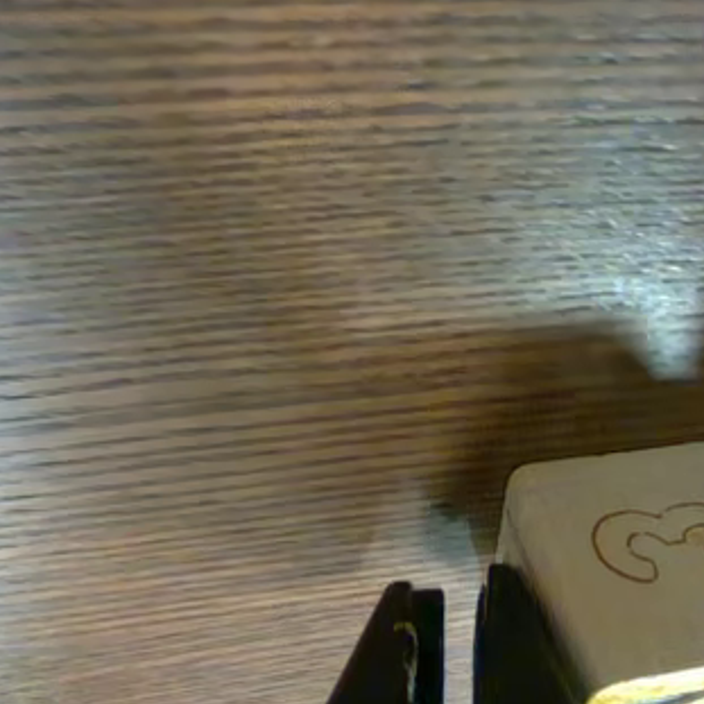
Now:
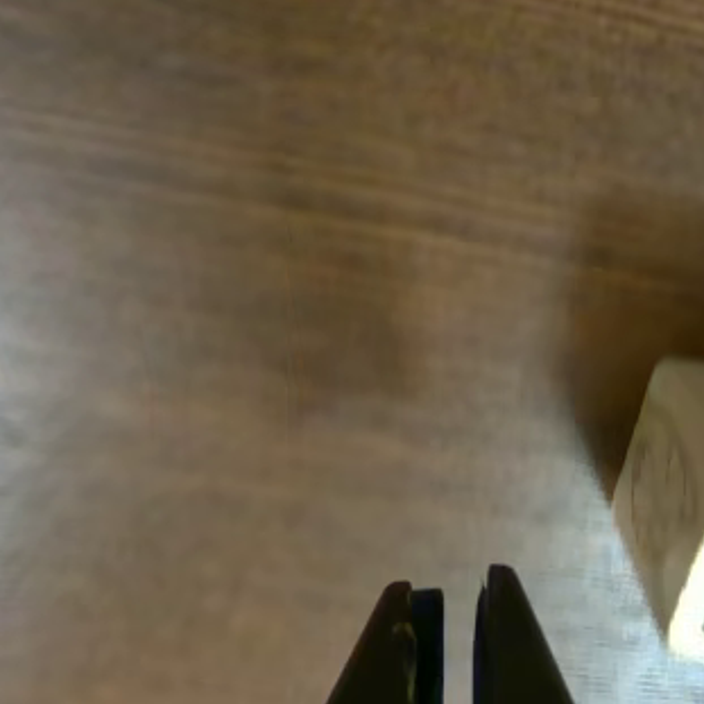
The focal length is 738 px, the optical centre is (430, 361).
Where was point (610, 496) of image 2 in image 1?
hidden
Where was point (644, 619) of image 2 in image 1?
hidden
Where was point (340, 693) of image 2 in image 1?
on the gripper
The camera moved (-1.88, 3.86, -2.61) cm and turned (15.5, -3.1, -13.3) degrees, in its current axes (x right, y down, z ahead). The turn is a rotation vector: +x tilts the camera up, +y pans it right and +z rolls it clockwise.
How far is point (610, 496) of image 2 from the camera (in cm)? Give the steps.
Same point in image 1: hidden, so can't triangulate
Depth by eye ≈ 12.1 cm
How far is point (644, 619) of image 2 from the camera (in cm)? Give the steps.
Same point in image 1: hidden, so can't triangulate
Depth by eye ≈ 13.2 cm
